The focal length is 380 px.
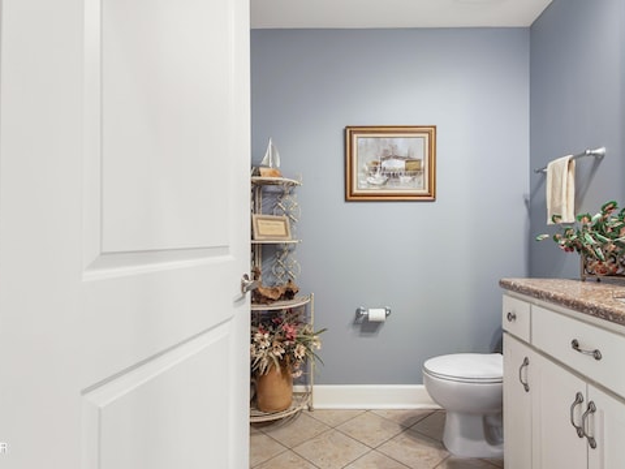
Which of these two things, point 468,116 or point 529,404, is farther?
point 468,116

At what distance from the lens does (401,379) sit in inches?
91.9

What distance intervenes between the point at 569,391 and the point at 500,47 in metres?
2.11

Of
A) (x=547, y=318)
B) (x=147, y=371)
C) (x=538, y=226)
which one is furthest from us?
(x=538, y=226)

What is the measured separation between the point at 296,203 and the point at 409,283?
877mm

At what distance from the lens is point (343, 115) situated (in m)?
2.39

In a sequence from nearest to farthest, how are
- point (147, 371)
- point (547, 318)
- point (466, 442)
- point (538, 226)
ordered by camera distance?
point (147, 371) → point (547, 318) → point (466, 442) → point (538, 226)

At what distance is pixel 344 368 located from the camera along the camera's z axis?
2.38 m

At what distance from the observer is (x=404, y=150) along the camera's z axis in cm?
235

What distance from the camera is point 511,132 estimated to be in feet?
7.46

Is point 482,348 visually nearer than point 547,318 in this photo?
No

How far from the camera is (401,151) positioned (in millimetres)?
2347

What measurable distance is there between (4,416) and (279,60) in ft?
7.79

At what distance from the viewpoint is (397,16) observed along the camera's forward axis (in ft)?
7.29

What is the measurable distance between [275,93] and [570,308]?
205 centimetres

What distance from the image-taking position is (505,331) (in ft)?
4.83

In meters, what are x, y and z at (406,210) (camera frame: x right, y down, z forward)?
(0.60, -0.15, 2.34)

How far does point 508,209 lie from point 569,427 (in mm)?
1542

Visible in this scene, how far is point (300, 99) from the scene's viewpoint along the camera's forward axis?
7.94 ft

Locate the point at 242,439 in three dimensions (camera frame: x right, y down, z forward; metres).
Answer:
(-0.20, 0.61, 1.15)

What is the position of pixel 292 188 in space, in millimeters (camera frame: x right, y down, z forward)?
(-120, -294, 2415)

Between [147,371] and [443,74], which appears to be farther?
[443,74]

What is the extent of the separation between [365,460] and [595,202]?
5.33 ft
